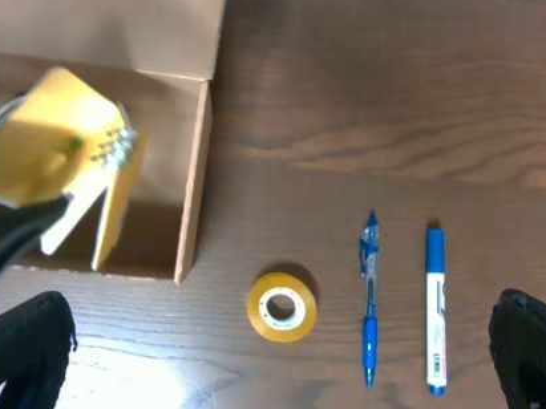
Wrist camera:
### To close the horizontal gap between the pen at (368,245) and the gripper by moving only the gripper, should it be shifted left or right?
Right

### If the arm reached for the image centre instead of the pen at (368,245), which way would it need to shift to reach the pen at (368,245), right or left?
Right

